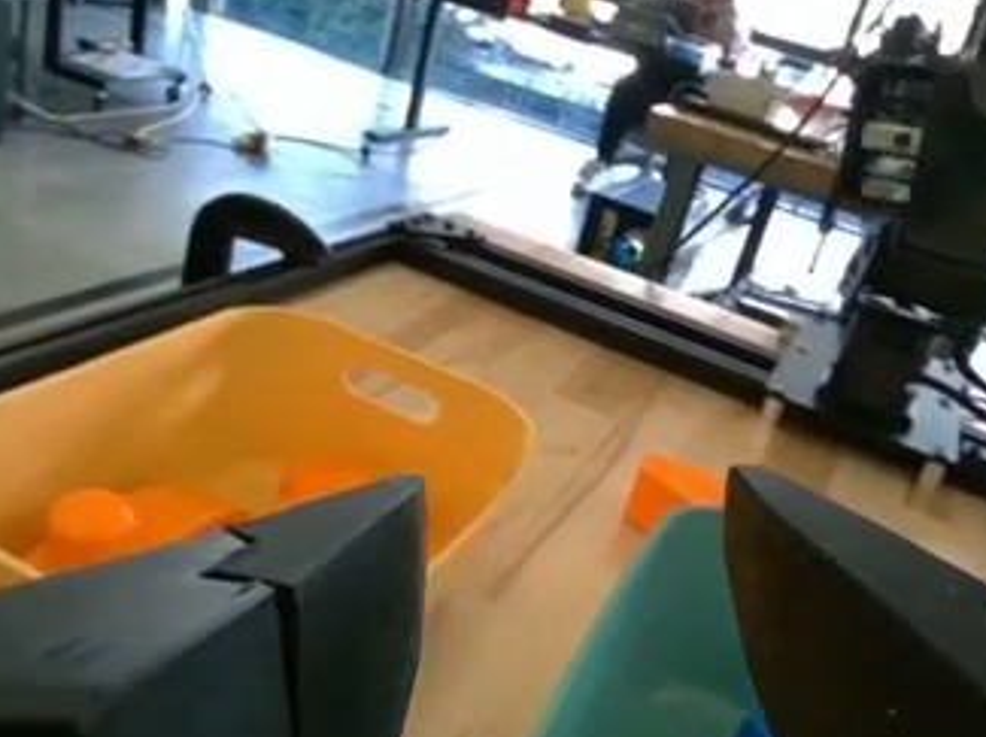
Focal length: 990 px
Looking through the gripper camera, what's the vertical distance between the gripper's aim line and the green tray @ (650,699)? down by 19.8 cm
Approach-axis distance from fingertips to the green tray, please. 20.5 cm
Tell me whether the green tray is left or right of the end effector. right
